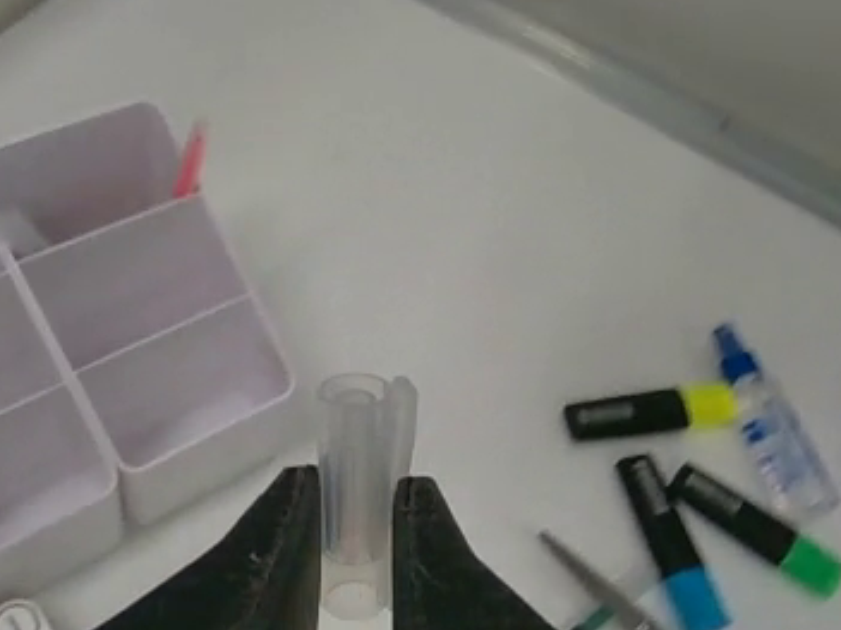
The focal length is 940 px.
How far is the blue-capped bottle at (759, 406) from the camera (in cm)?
56.6
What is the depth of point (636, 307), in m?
0.603
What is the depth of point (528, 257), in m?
0.609
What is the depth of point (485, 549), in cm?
50.3
